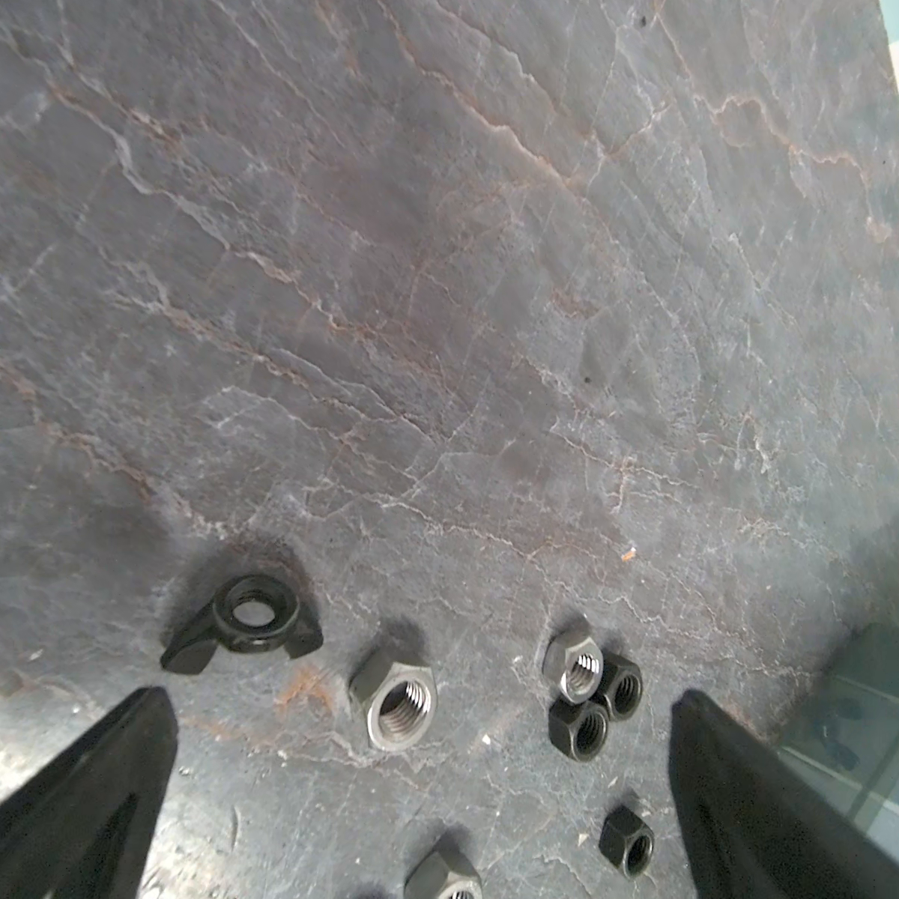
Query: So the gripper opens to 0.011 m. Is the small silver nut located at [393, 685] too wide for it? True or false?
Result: true
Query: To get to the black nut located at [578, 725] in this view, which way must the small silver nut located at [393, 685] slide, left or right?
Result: right
